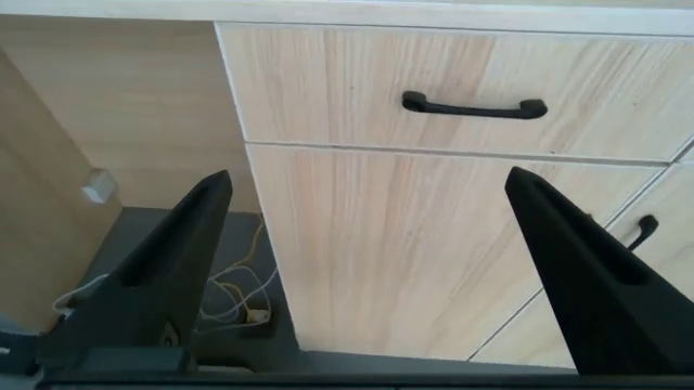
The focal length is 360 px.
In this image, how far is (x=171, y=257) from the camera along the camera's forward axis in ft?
0.27

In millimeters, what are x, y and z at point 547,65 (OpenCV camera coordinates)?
(176, -112, 305)

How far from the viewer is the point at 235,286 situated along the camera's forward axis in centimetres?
117.5

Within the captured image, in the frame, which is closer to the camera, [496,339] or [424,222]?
[424,222]

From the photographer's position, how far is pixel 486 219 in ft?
1.72

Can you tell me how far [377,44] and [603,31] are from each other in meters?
0.18

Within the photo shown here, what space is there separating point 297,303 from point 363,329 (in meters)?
0.26

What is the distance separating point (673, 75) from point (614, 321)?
0.36m

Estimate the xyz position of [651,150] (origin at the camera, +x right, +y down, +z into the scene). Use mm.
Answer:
(348, -51, 397)

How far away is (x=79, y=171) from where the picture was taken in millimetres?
1186

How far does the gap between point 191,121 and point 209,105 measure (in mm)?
103

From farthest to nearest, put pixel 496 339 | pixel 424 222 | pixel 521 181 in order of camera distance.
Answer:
pixel 496 339
pixel 424 222
pixel 521 181

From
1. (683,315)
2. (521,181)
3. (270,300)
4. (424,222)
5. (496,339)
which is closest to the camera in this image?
(683,315)

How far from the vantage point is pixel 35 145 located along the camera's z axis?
101.6 cm

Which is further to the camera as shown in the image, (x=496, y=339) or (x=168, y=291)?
(x=496, y=339)

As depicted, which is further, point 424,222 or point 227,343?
point 227,343

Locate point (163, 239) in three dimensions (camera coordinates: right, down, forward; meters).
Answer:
(-0.045, 0.011, 0.087)

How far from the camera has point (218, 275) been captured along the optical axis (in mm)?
1194

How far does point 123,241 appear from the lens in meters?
1.27

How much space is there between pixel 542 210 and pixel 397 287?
694mm

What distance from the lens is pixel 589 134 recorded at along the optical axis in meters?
0.38

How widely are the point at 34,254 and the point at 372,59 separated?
1.22 m

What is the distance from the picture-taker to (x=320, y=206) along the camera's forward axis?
1.655ft
